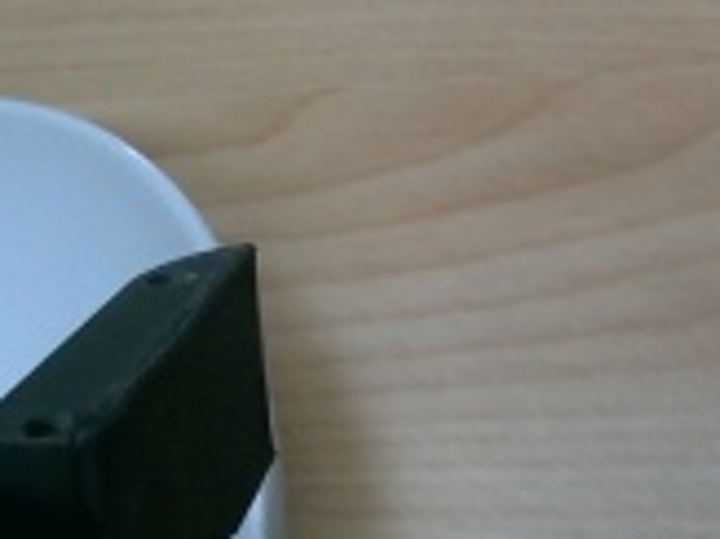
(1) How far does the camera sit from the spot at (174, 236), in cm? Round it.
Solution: It's about 17 centimetres away.
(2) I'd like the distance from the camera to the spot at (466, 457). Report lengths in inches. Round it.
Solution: Depth: 6 inches.
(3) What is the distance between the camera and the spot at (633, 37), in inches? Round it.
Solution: The depth is 7 inches.
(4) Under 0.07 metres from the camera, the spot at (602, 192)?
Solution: no
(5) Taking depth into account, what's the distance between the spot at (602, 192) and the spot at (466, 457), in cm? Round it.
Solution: About 5 centimetres.
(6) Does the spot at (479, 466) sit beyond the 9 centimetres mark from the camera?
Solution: yes
